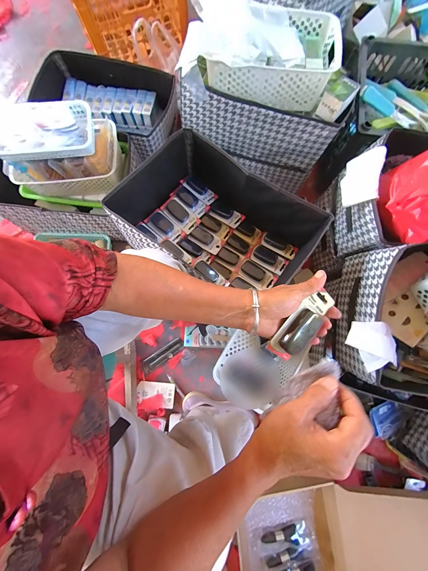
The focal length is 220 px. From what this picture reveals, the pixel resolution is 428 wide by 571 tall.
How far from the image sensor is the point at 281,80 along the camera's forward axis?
1.602ft

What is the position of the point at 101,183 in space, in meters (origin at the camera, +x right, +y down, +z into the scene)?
(-0.330, -0.300, 0.656)

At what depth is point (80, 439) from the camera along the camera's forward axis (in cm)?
23.4

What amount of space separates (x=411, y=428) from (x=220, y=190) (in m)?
0.899

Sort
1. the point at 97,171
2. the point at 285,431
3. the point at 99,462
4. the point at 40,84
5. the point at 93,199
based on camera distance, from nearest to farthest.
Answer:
the point at 285,431 → the point at 99,462 → the point at 97,171 → the point at 93,199 → the point at 40,84

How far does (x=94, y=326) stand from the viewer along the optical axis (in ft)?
1.113

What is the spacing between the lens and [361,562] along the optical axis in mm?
626

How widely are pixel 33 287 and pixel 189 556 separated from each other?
0.936 ft

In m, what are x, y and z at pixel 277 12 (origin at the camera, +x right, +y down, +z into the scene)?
(0.151, -0.648, 0.532)

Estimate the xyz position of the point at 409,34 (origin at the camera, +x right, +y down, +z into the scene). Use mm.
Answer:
(602, -771, 687)

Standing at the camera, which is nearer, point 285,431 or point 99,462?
point 285,431

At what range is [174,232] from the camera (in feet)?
2.024

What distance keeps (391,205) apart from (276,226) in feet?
0.861

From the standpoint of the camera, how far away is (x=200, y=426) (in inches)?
15.71

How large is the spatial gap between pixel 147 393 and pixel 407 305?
0.748 metres

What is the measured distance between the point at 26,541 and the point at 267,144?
2.580 feet

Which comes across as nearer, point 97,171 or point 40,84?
point 97,171

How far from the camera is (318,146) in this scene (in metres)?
0.591

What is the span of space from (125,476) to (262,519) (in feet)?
1.875

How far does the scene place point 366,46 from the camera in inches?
26.52

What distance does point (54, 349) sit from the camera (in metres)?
0.203

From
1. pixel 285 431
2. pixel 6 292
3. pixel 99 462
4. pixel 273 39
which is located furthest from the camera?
pixel 273 39

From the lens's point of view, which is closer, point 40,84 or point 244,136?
point 244,136
